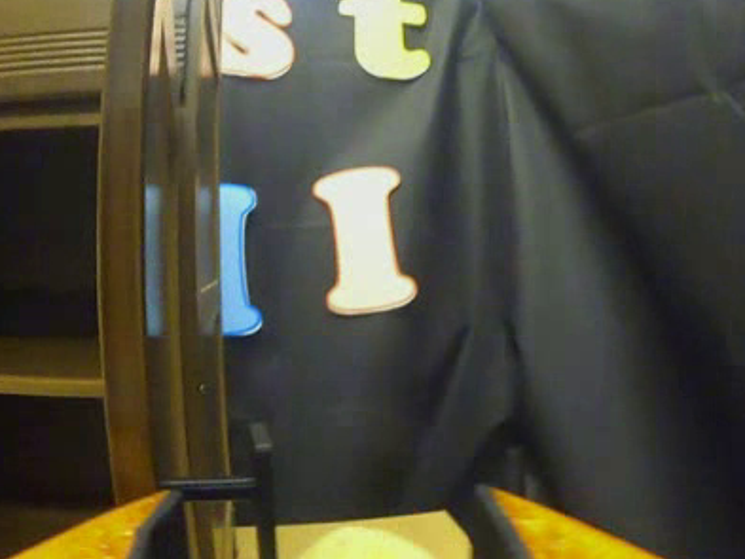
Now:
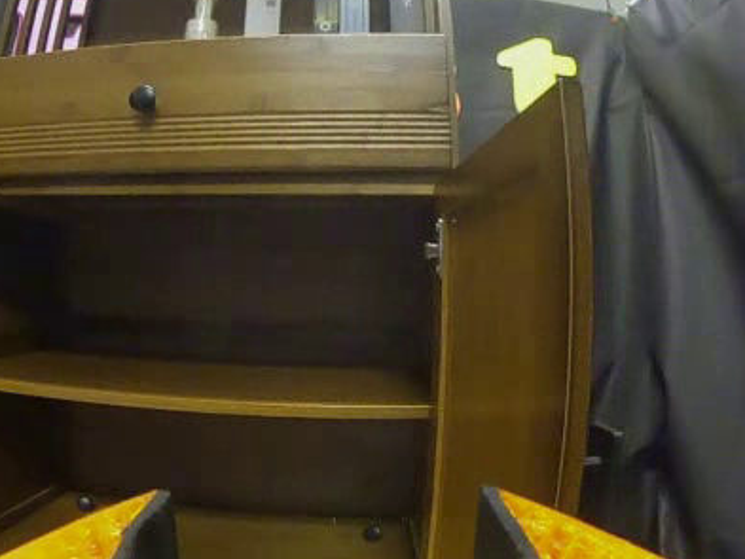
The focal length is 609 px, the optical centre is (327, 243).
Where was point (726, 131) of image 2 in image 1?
[581, 76]
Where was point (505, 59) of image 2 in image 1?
[347, 7]
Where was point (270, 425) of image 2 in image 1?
[62, 405]
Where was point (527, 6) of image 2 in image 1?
out of view
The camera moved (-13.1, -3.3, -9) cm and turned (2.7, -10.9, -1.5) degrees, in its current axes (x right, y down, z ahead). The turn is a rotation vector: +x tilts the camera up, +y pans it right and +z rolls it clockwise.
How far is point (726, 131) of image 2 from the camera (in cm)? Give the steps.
Same point in image 1: (581, 76)
Lens distortion: too large to triangulate
Depth by eye ≈ 96.1 cm
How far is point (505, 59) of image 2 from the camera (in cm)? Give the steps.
Same point in image 1: (347, 7)
Lens distortion: too large to triangulate
Depth by eye ≈ 143.0 cm
